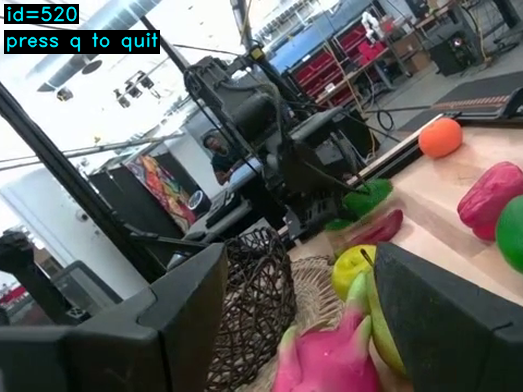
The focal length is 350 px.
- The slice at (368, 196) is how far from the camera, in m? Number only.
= 0.63
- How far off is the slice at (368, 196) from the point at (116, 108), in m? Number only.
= 4.53
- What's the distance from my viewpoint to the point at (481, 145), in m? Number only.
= 0.60
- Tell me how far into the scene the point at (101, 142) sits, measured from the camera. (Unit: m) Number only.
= 4.50
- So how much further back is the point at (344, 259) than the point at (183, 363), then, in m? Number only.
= 0.36
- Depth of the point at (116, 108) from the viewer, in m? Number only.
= 4.54
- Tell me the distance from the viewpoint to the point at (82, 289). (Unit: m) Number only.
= 1.96
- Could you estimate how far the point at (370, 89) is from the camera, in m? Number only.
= 5.31
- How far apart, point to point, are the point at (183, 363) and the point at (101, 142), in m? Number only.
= 4.90
